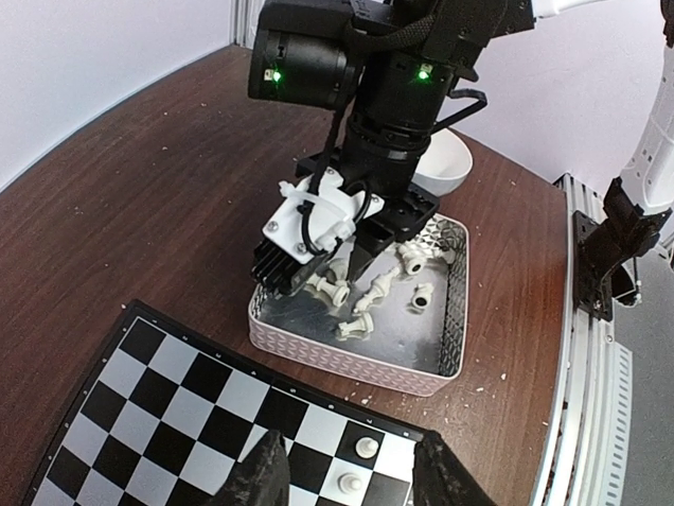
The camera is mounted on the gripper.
- shallower of the surface at <254, 457> and the surface at <512, 247>: surface at <254, 457>
- more distant of the surface at <272, 470> / the surface at <402, 214>: surface at <402, 214>
- range to the surface at <140, 394> (millimeters): 230
- which nearer the surface at <476, 290> or the surface at <365, 37>: surface at <365, 37>
- 3D dist the surface at <140, 394> to the surface at <476, 290> (millimeters): 338
